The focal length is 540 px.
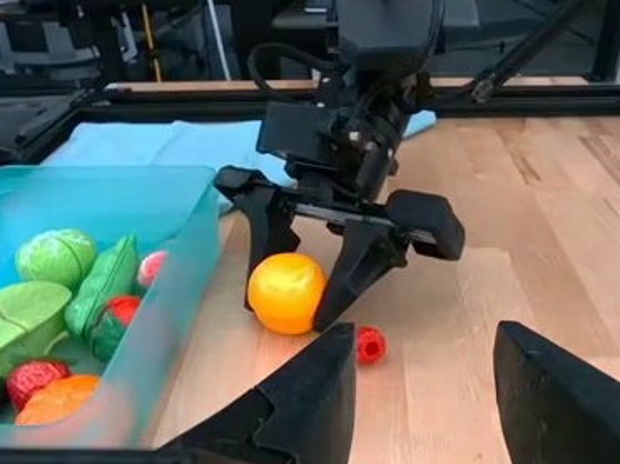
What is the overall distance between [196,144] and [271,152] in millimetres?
314

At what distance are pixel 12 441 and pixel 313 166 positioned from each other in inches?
8.97

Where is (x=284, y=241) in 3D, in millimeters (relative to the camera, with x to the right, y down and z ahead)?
(-17, 7, 399)

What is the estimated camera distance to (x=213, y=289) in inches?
16.28

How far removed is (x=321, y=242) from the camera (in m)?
0.460

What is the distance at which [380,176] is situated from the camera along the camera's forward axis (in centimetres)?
37.1

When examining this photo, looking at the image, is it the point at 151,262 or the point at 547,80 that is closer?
the point at 151,262

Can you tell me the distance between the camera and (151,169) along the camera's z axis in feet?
1.484

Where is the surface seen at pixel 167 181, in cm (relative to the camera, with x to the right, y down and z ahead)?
(-11.2, -4.0, 45.2)

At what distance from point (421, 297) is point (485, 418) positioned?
0.370 ft

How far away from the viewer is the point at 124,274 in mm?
395

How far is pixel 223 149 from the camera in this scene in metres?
0.635

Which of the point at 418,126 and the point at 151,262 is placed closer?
the point at 151,262

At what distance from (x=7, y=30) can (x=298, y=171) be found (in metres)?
2.830

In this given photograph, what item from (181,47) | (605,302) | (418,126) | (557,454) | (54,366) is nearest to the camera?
(557,454)

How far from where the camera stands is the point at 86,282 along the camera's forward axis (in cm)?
38.0

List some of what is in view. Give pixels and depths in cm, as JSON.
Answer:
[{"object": "orange fruit", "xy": [286, 294], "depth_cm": 34.5}]

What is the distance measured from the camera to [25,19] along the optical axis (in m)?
1.825
